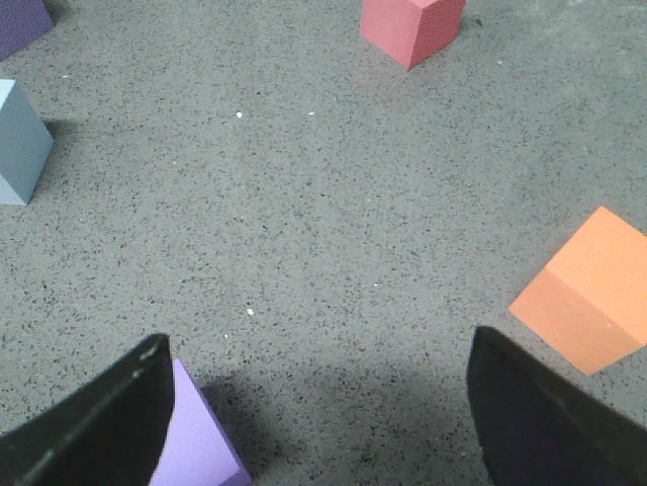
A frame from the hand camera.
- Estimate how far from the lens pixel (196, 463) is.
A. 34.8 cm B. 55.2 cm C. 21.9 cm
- C. 21.9 cm
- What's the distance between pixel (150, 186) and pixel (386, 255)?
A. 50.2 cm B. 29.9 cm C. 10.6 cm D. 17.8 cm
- D. 17.8 cm
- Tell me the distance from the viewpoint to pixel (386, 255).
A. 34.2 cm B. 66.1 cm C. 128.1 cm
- A. 34.2 cm
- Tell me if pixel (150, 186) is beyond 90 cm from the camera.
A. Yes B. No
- B. No
